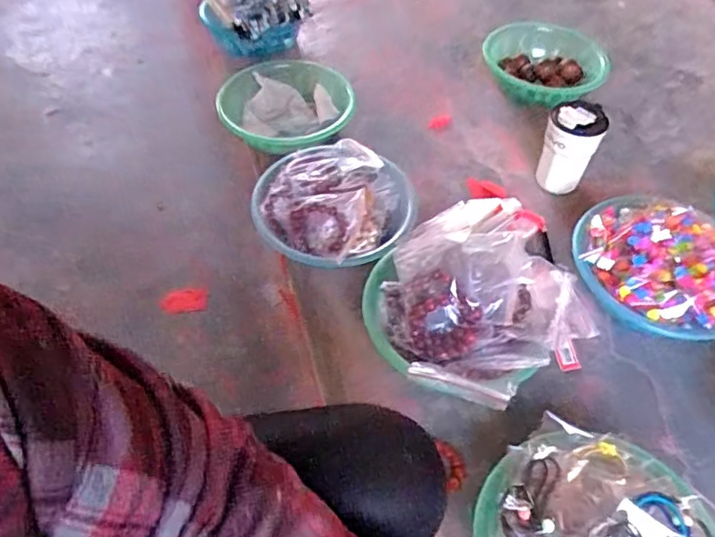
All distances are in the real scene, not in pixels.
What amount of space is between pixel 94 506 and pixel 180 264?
95.6cm

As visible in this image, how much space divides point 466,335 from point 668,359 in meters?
0.32

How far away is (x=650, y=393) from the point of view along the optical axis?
2.432 ft

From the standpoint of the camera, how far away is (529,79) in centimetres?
113.7

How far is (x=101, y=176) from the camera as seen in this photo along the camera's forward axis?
1.26 m

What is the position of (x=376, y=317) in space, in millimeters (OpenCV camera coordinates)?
(26, 65, 760)

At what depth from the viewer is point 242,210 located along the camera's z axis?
114.5 centimetres

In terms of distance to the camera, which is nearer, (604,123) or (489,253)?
(489,253)

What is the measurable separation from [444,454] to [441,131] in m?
0.60

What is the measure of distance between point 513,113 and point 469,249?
1.595 feet

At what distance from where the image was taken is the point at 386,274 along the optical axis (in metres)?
0.75

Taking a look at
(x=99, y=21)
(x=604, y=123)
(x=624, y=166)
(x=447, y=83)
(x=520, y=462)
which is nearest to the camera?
(x=520, y=462)

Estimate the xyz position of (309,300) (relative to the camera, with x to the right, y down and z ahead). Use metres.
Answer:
(-0.071, 0.047, 0.838)

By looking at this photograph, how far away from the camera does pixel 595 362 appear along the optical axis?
30.05 inches

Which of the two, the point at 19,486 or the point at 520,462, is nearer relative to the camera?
the point at 19,486

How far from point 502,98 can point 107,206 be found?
0.85m

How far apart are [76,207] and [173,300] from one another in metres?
0.38

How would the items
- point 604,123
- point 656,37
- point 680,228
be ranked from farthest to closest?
point 656,37 > point 604,123 > point 680,228

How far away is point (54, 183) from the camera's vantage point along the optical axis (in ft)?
4.24

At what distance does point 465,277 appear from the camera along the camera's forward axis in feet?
2.27

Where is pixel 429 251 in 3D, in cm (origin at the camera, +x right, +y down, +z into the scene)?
(8.8, -2.1, 70.0)

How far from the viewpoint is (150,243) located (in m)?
1.20
